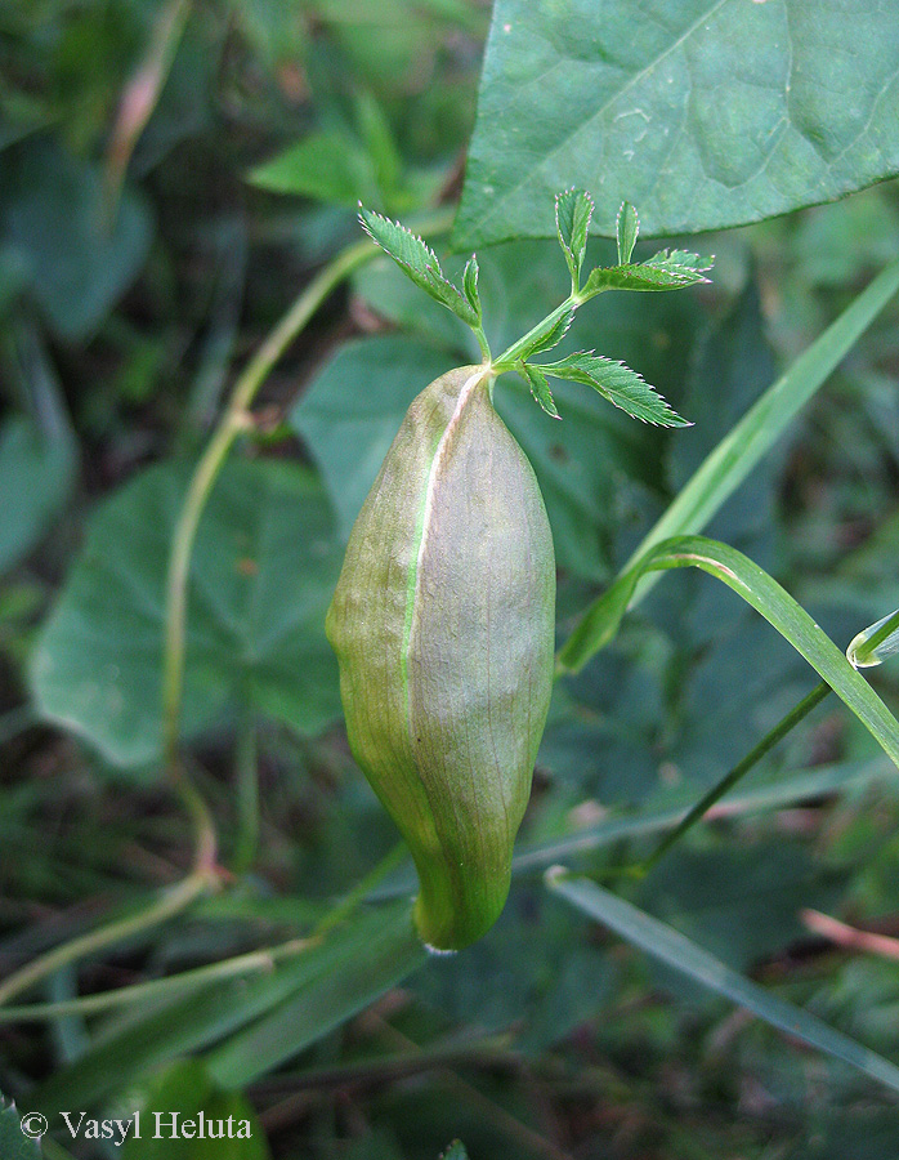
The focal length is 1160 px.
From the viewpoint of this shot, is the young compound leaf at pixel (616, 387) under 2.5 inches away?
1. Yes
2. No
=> 2.
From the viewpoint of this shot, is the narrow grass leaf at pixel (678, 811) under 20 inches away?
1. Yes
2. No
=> 1.
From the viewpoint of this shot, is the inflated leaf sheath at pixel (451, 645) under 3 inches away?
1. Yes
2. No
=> 2.
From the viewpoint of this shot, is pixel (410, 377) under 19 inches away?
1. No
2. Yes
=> 2.
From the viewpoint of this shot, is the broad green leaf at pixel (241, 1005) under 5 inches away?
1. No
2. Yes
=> 1.
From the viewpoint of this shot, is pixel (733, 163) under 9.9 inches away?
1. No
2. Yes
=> 2.
